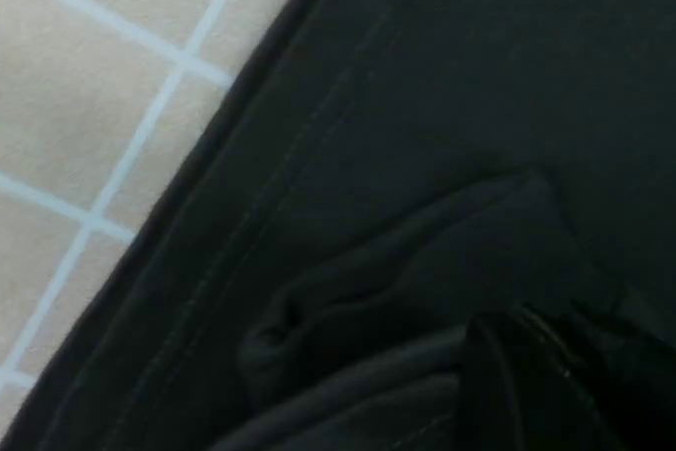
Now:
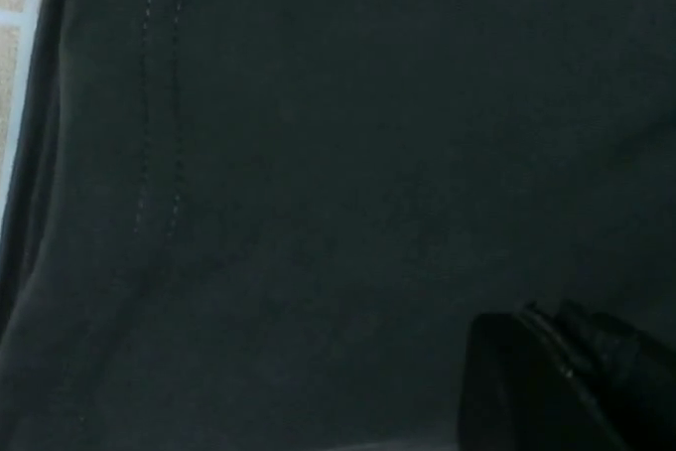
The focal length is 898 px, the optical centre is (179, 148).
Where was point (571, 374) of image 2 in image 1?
on the gripper
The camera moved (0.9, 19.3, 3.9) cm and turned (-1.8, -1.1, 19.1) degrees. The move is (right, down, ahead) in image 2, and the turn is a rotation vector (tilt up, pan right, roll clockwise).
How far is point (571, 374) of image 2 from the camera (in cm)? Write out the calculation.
Same point in image 1: it moves with the camera, so can't triangulate
Depth ≈ 9.8 cm
